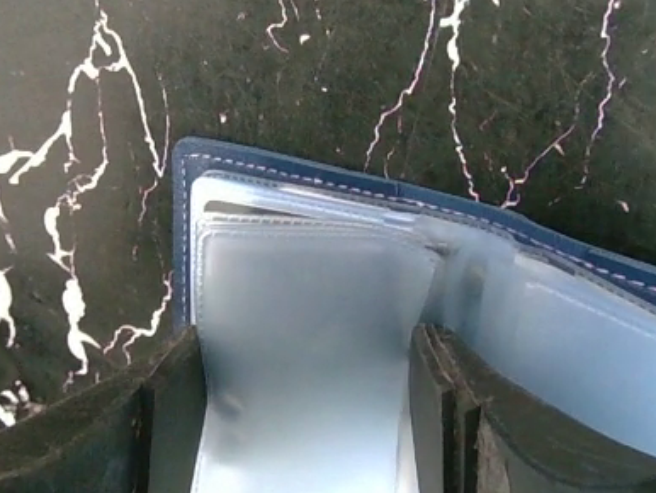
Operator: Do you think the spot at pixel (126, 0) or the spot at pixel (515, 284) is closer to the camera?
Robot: spot at pixel (515, 284)
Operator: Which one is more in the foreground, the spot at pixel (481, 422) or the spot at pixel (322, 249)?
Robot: spot at pixel (481, 422)
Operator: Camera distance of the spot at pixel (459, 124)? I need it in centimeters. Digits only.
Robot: 13.6
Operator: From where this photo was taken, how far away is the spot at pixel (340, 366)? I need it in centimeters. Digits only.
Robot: 14.7
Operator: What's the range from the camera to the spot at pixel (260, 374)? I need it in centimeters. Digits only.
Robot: 14.6
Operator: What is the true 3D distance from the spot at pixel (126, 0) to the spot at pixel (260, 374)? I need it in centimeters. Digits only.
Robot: 9.4
